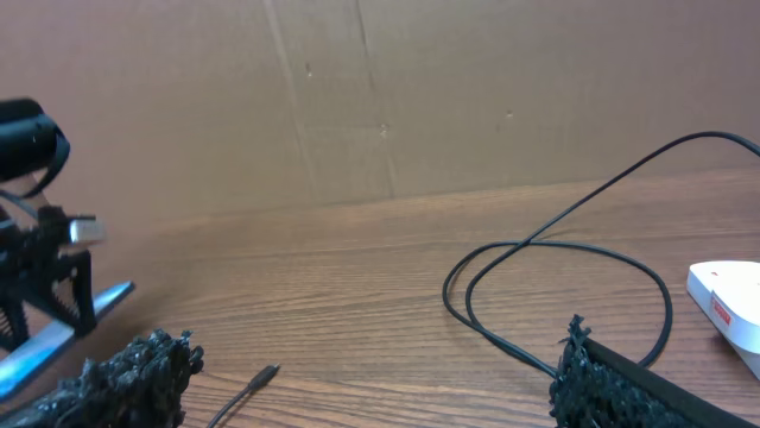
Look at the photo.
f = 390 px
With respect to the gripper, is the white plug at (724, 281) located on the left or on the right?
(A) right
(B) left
(A)
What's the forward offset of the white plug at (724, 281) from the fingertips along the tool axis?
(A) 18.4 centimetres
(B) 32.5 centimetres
(A)
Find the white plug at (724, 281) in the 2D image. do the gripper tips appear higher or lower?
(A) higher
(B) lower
(B)
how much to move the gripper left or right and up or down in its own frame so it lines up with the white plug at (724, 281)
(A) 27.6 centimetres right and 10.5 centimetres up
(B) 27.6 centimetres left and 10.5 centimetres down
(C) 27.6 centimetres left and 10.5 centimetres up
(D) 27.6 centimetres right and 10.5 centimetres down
(D)
